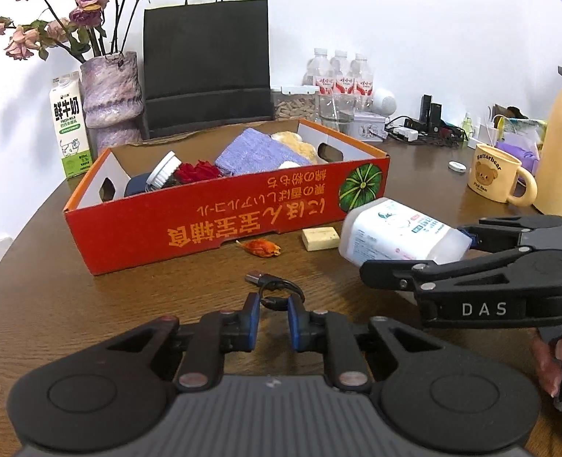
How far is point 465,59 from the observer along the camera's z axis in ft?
2.308

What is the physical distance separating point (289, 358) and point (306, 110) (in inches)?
21.18

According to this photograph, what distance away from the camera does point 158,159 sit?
394 mm

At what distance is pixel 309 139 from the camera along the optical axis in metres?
0.429

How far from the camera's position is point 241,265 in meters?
0.234

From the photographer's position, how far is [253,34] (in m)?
0.441

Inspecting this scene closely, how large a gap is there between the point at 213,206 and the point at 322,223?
0.388 ft

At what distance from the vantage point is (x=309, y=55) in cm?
59.7

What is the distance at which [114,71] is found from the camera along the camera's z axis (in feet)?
1.269

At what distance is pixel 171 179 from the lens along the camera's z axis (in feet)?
0.855

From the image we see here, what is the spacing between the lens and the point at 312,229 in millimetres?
262

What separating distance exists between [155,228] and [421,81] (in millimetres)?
899

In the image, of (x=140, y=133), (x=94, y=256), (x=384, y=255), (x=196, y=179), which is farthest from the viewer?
(x=140, y=133)

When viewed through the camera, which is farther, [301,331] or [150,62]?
[150,62]

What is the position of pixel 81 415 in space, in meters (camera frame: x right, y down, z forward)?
(-0.042, 0.039, 0.035)

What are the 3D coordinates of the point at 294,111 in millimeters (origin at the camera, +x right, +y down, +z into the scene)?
(31, -257, 561)

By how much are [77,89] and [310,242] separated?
1.844 ft

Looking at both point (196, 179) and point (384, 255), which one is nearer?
point (384, 255)

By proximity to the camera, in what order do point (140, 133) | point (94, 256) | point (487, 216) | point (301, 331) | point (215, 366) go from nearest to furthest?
point (215, 366) → point (301, 331) → point (94, 256) → point (487, 216) → point (140, 133)

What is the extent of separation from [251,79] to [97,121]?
32.3cm

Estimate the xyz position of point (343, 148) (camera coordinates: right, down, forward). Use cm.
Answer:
(8.5, -10.8, 35.4)

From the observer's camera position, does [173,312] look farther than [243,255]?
No

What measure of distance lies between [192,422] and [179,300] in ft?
0.552
